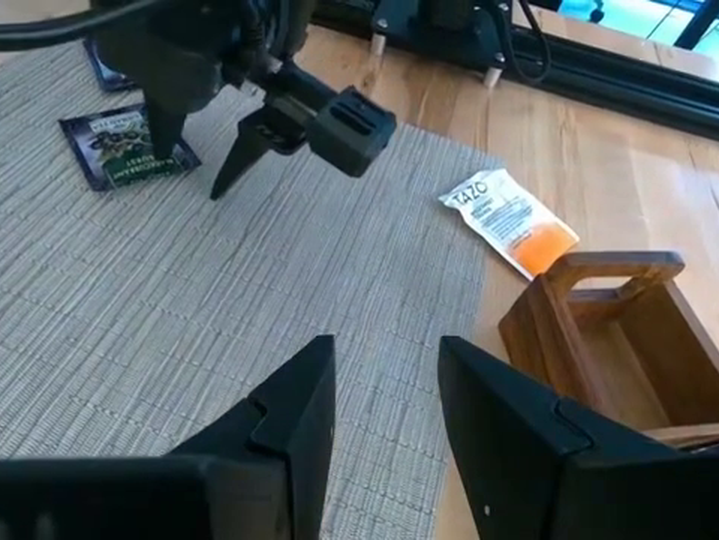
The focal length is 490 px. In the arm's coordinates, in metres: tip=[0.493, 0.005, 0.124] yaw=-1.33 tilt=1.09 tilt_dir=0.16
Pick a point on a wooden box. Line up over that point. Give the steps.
Wooden box: at (614, 344)
Spot straight below the gripper: (328, 511)
Gap right in the image ~ 0.160 m
Gap up in the image ~ 0.091 m
Image right, in the arm's axes = (cos(yaw), sin(yaw)) = (cos(-1.33), sin(-1.33)) = (0.238, -0.971)
Image up, in the arm's axes = (-sin(yaw), cos(yaw)) = (0.971, 0.238)
Move = gap right * image right + gap up * image up = 0.160 * (0.238, -0.971) + 0.091 * (0.971, 0.238) = (0.126, -0.134) m
New position = tip + move = (0.493, 0.005) + (0.126, -0.134) = (0.619, -0.129) m
Length of the move = sqrt(0.126**2 + (-0.134)**2) = 0.184 m
Lined up to begin with (within 0.02 m)? 0.184 >= 0.02, so no
